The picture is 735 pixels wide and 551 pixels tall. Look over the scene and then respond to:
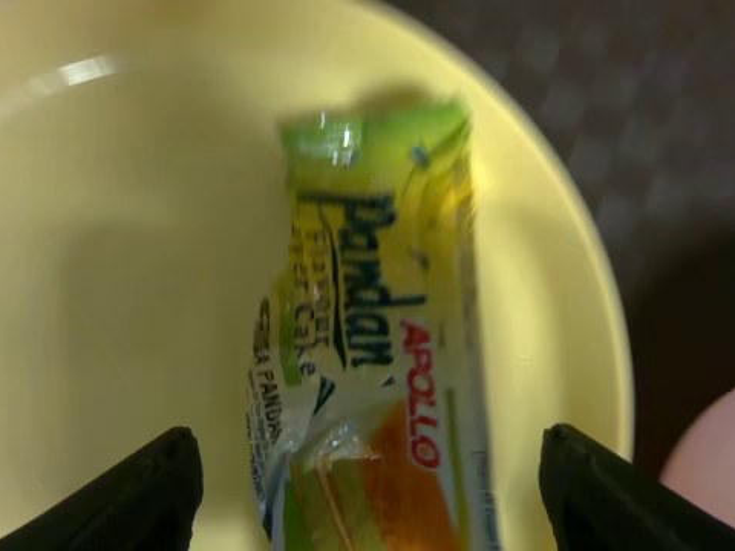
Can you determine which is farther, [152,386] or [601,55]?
[601,55]

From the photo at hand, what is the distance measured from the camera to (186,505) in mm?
88

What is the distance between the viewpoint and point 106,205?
0.12m

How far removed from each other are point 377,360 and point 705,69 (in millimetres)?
133

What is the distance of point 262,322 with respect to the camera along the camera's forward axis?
4.26 inches

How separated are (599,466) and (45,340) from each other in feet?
0.39

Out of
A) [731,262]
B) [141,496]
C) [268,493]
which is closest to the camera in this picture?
[141,496]

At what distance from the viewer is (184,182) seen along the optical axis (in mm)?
123

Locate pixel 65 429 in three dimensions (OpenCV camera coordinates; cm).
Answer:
(-7.0, 3.5, 11.3)

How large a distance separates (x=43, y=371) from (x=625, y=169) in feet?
0.52

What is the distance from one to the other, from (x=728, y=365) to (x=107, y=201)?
0.559ft

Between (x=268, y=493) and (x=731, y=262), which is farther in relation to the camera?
(x=731, y=262)

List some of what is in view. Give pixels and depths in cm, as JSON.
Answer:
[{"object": "plate", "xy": [74, 276], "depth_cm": 11.7}, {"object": "green-and-yellow snack wrapper", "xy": [363, 368], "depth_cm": 11.0}]

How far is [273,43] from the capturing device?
0.11 metres

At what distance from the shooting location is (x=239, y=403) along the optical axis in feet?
0.39

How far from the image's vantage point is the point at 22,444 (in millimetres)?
111

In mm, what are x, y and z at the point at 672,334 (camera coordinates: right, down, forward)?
(85, 16, 137)

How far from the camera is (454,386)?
0.11 meters
